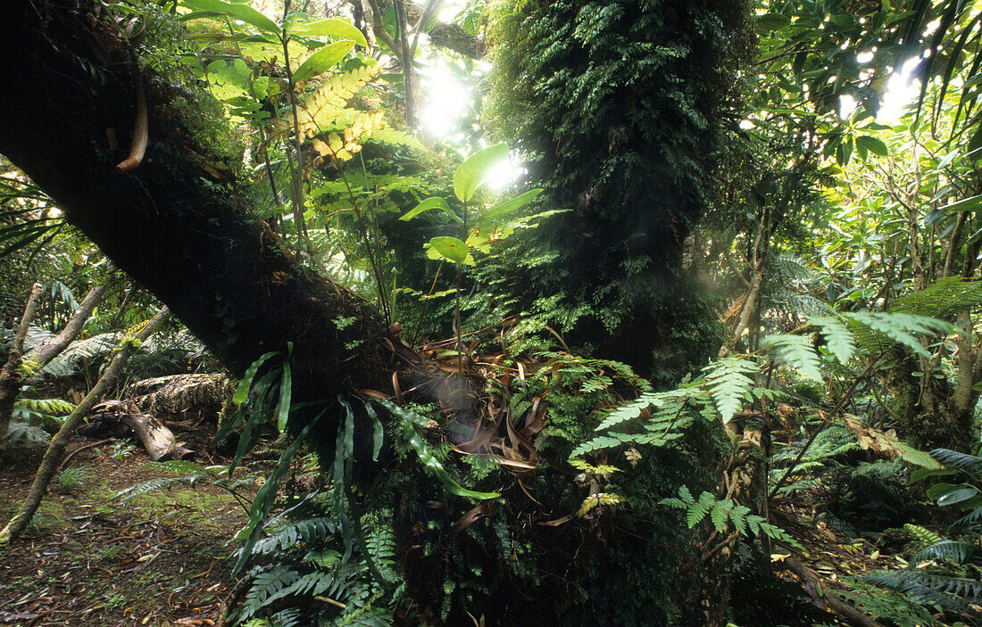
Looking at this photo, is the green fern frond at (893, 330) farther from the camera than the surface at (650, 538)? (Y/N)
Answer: N
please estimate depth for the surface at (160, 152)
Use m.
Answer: 1.56 m
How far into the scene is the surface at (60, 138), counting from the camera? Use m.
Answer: 1.40 m
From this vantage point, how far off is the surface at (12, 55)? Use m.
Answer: 1.30 m
